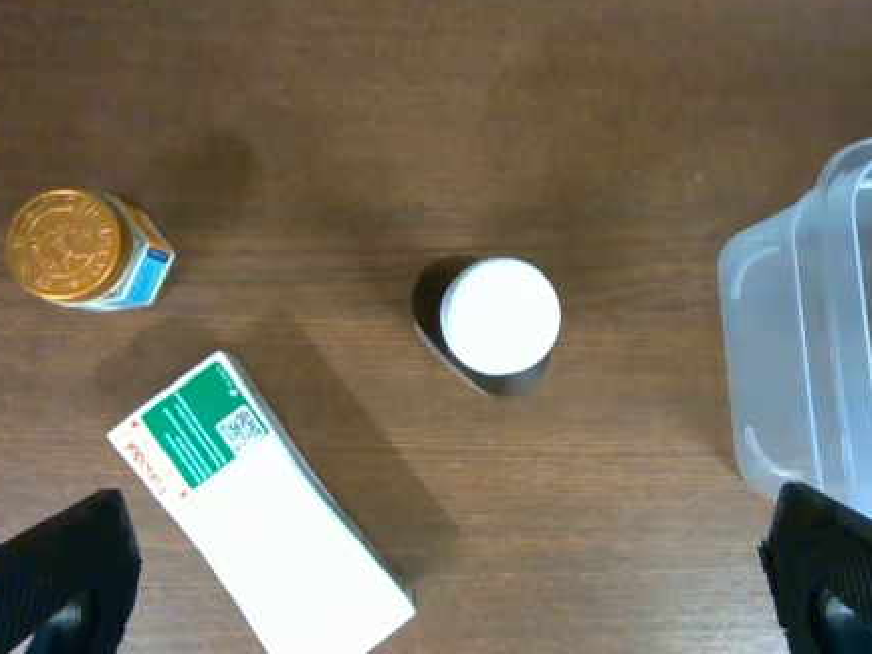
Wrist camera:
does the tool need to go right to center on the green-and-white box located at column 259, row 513 No.
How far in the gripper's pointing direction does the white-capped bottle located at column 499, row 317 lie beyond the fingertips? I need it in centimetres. Approximately 7 cm.
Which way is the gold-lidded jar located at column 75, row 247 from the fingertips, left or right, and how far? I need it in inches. Left: 5 in.
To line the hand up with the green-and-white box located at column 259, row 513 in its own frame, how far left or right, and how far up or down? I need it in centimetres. Left: 7 cm, then down: 10 cm.
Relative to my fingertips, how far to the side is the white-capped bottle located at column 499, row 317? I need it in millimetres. Right: 11 mm.
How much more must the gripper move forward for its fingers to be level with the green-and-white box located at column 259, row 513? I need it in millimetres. Approximately 105 mm.
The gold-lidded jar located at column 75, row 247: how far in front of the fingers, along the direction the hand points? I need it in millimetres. Approximately 134 mm.
